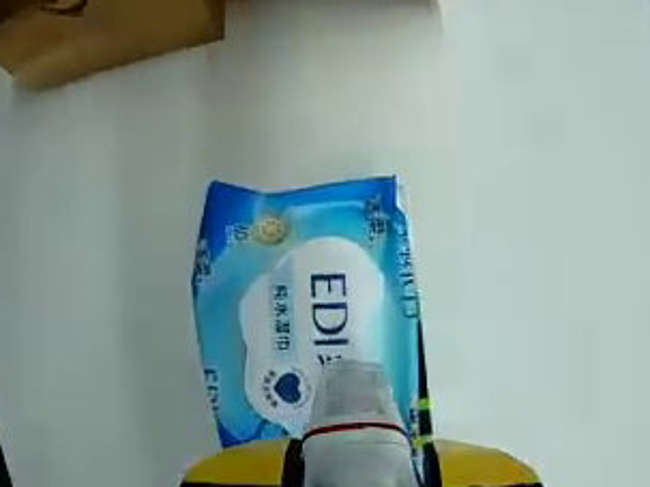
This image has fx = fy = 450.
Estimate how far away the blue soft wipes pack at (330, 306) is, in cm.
23.8
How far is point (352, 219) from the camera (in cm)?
22.7
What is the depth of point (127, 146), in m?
0.267
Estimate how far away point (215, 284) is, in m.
0.227
